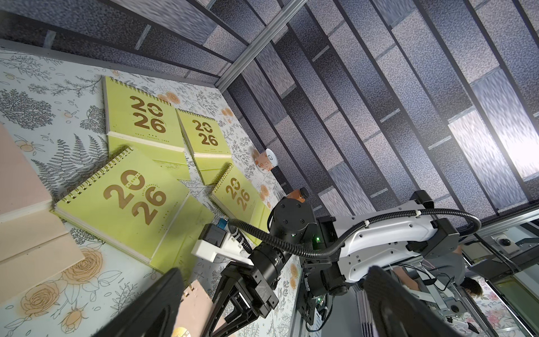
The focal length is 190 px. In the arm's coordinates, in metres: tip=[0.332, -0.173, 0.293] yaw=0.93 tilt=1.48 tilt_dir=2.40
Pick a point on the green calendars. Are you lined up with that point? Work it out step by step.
Green calendars: pixel (128, 198)
Spot straight below the gripper: below the picture
Offset right in the picture ≈ -0.076 m
Offset up in the picture ≈ 0.183 m
Picture right, in the arm's axes = (cos(yaw), sin(yaw)) = (cos(0.93), sin(0.93)) = (0.598, 0.802)
Picture up, in the arm's axes = (-sin(yaw), cos(yaw)) = (-0.802, 0.598)
Move = offset right · picture right + offset up · picture up = -0.076 · (0.598, 0.802) + 0.183 · (-0.802, 0.598) = (-0.192, 0.048) m
New position = tip + move = (0.332, -0.173) + (-0.192, 0.048) = (0.140, -0.125) m
Length of the move = √((-0.192)² + 0.048²) = 0.198 m
Lined up (within 0.02 m)? 0.198 ≥ 0.02, so no
